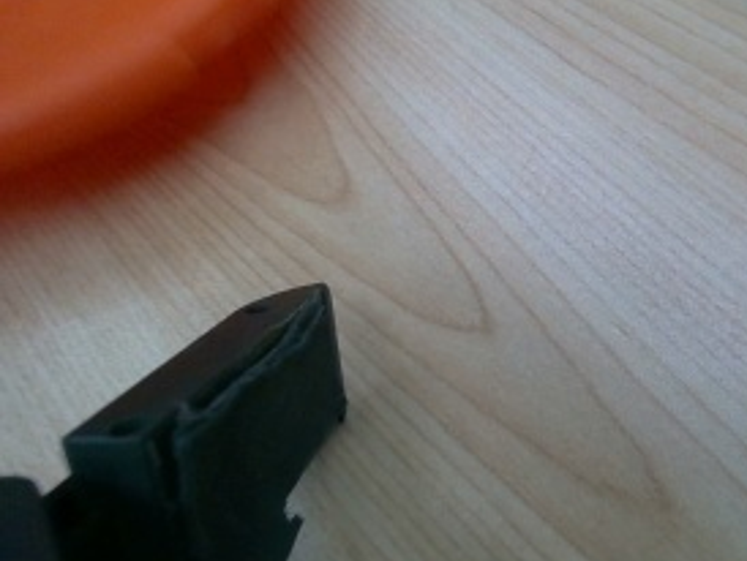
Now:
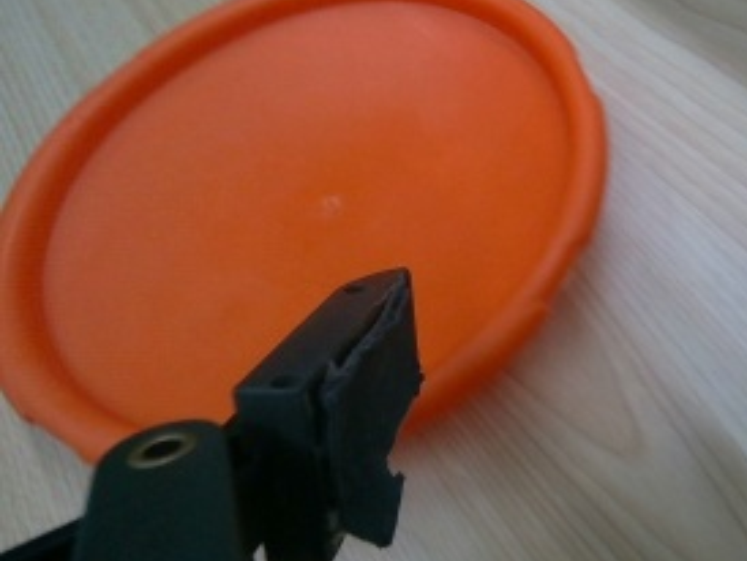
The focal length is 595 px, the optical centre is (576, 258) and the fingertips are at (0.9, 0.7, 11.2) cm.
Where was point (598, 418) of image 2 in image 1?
[303, 171]
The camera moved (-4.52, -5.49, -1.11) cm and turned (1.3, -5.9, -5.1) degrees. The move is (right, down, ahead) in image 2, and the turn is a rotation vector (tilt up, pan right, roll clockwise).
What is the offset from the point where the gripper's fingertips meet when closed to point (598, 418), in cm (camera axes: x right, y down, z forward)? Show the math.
In image 1: (303, 171)
Lens distortion: small
With the camera's turn undone = (303, 171) rotated by (-1.3, 5.9, 5.1) degrees = (382, 168)
Shift in y = 168 − 418 = -250 px
Pixels from centre = 168 − 258 = -90 px
Depth = (focal length × move down − pixels from centre × move ahead) ÷ shift = (595 × (-5.49) − (-90) × (-1.11)) ÷ (-250) = (-3266.55 − 99.9) ÷ (-250) = -3366.45 ÷ (-250) = 13.5 cm
Right of the camera = (x − centre x) × depth ÷ focal length = (598 − 576) × 13.5 ÷ 595 = 0.5 cm
Down from the camera = (y − centre y) × depth ÷ focal length = (418 − 258) × 13.5 ÷ 595 = 3.6 cm
From the fingertips = (right, down, depth) − fingertips = (0.5, 3.6, 13.5) − (0.9, 0.7, 11.2) = (-0.4, 2.9, 2.3) cm
Would closing now pinch that exact spot? no
